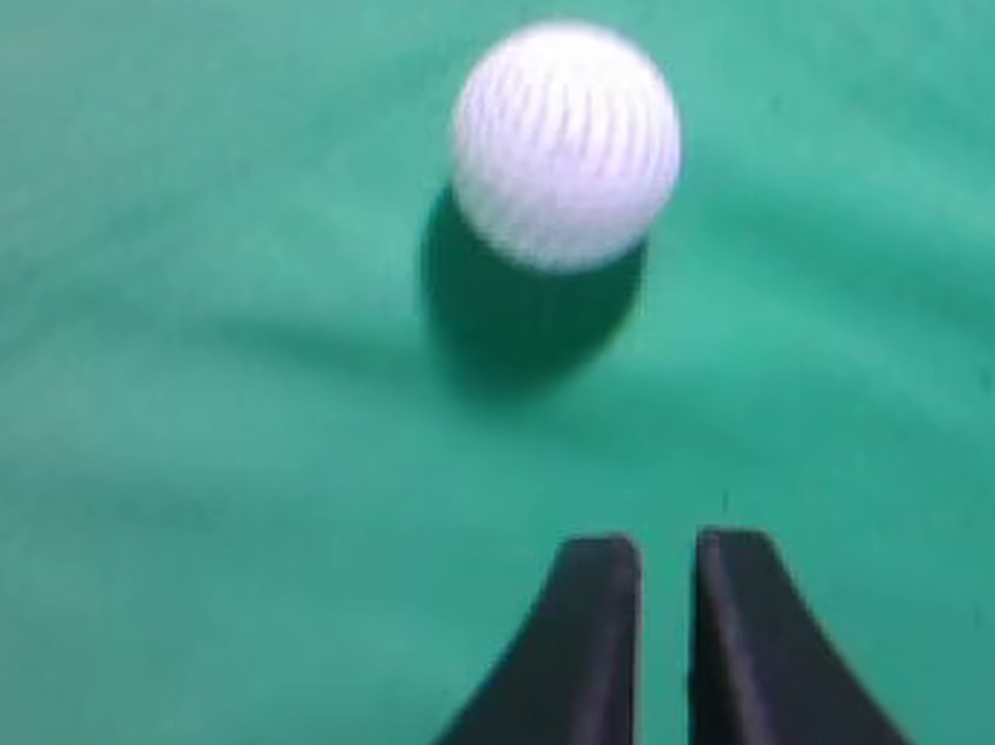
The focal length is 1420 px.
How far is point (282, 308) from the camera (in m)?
0.26
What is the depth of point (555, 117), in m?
0.23
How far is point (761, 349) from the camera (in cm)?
26.7
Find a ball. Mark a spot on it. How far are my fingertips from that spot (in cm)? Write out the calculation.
Where the fingertips would meet: pixel (677, 642), depth: about 12.0 cm
Ball: pixel (564, 126), depth: about 22.9 cm
Forward = object depth - fingertip depth = 22.9 - 12.0 = 10.9 cm
Right of the fingertips: about -1.6 cm
Down from the fingertips: about -5.4 cm
Total distance = sqrt(forward^2 + right^2 + down^2) = sqrt(10.9^2 + (-1.6)^2 + (-5.4)^2) = 12.3 cm
